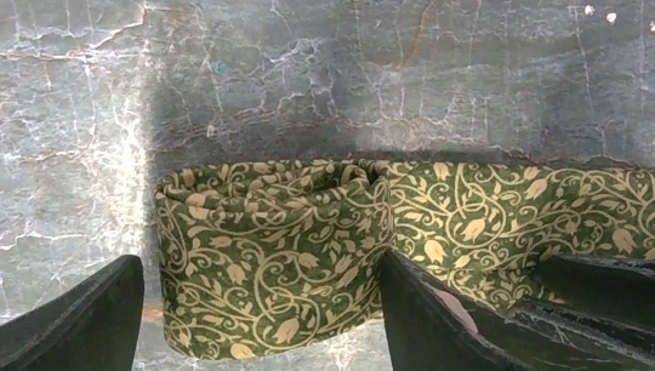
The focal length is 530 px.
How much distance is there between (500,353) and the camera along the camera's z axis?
8.4 cm

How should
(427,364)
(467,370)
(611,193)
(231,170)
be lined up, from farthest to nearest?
(611,193) → (231,170) → (427,364) → (467,370)

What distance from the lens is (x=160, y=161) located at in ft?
0.52

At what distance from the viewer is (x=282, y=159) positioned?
16.1 cm

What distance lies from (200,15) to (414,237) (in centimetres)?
9.2

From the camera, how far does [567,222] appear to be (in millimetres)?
170

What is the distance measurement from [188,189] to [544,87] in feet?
0.36

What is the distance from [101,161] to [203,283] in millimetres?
56

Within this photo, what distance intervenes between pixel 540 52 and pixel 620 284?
7.0cm

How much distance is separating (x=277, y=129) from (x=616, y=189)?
0.339 feet

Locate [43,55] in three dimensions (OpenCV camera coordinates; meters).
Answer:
(-0.083, -0.038, 0.145)

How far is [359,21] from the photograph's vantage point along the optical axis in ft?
0.51

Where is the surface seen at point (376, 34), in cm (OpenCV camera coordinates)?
(1.4, -4.4, 15.6)

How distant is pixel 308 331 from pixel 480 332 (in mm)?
55

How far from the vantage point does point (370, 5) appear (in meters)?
0.15

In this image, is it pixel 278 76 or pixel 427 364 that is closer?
pixel 427 364

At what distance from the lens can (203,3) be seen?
14.8 centimetres

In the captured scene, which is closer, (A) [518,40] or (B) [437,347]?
(B) [437,347]

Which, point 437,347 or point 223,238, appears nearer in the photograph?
point 437,347

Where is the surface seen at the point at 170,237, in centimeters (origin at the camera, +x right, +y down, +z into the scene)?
(-4.0, 1.3, 13.0)

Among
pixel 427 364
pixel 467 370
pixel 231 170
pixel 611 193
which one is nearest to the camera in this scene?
pixel 467 370

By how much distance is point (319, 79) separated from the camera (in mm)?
157

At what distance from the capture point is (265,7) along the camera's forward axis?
5.91 inches
